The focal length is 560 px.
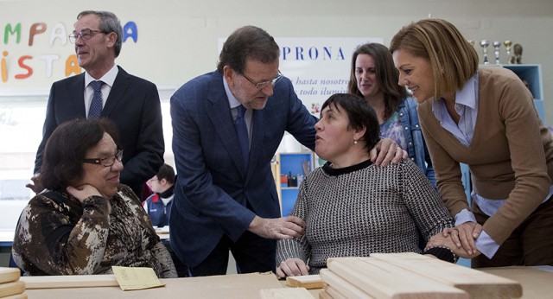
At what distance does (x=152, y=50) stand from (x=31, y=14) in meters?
1.42

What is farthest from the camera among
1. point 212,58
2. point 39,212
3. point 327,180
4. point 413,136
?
point 212,58

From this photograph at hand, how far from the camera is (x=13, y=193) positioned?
646 centimetres

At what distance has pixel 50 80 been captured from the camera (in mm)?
6391

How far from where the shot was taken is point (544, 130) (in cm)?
202

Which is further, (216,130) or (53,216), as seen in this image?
(216,130)

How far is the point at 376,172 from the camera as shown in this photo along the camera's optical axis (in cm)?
200

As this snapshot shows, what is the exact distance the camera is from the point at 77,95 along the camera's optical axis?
2568mm

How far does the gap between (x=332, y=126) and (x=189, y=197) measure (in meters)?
0.62

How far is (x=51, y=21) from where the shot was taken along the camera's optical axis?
643cm

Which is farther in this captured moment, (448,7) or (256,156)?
(448,7)

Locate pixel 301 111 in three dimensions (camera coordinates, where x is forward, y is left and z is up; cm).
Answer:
(244, -11, 16)

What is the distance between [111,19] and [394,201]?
64.4 inches

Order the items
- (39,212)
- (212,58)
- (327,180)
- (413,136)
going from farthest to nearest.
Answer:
(212,58)
(413,136)
(327,180)
(39,212)

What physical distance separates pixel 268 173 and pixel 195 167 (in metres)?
0.36

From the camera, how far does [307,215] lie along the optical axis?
2115mm

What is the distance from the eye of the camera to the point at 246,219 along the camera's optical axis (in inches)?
82.4

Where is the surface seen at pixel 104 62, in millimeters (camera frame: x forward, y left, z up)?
(2652, 813, 410)

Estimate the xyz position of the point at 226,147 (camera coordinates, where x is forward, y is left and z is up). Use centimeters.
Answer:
(222, 20, 1)

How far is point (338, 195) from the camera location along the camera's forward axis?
6.59 ft

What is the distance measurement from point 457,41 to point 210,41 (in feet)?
16.6

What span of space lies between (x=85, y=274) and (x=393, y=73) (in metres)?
1.54

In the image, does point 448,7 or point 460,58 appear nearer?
point 460,58
